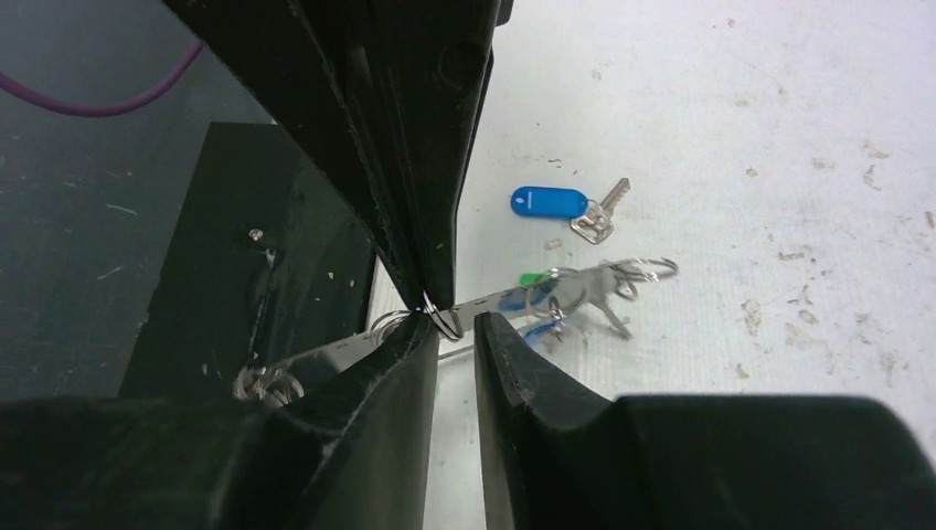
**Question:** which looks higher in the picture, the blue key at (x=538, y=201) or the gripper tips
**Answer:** the blue key at (x=538, y=201)

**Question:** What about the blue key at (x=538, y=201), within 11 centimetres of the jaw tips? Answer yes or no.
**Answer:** no

